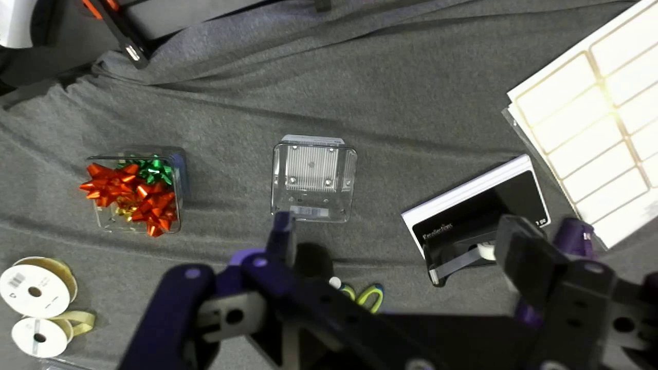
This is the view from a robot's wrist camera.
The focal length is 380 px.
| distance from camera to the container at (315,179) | 540 mm. |
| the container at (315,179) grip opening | 118 mm. |
